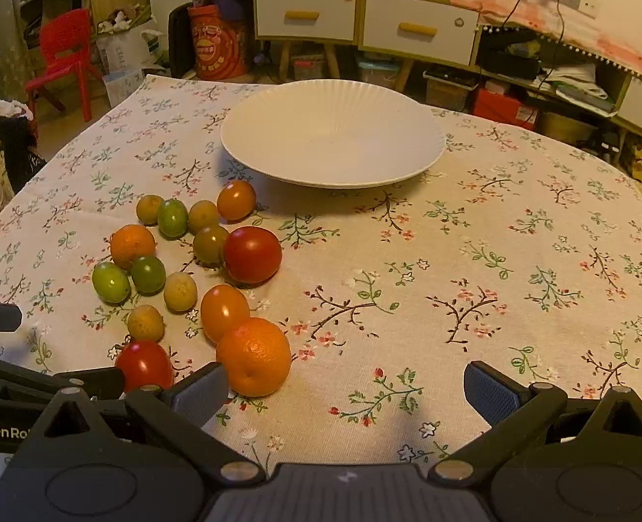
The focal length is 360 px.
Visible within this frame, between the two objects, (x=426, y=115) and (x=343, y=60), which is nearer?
(x=426, y=115)

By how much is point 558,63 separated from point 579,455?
130.4cm

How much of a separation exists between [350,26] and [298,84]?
866 millimetres

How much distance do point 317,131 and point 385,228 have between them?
0.505 feet

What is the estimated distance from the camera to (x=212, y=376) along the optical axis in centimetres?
11.5

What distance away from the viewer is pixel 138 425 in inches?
2.81

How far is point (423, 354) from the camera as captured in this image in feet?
0.69

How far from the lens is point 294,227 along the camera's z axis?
0.29 meters

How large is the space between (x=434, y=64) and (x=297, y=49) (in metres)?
0.49

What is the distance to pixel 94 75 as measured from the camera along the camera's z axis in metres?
1.22

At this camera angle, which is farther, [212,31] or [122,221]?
[212,31]

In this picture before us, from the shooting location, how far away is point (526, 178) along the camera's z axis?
33.2 centimetres

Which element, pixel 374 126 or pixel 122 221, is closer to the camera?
pixel 122 221

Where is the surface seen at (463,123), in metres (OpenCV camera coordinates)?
(0.175, -0.174, 0.407)

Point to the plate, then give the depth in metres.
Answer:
(332, 141), 0.363 metres

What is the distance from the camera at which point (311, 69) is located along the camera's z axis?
1.23 m

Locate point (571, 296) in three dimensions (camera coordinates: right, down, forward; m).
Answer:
(0.191, 0.025, 0.230)

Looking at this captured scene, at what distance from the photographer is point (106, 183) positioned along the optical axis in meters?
0.34
